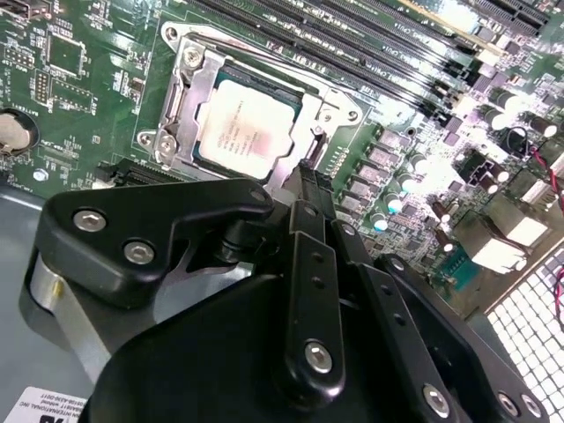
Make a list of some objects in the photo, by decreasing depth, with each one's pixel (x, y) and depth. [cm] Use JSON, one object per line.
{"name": "red and black wire", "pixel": [529, 151], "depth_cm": 16.6}
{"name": "red and black wire", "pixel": [558, 289], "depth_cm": 16.2}
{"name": "green motherboard", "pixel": [454, 99], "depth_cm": 15.7}

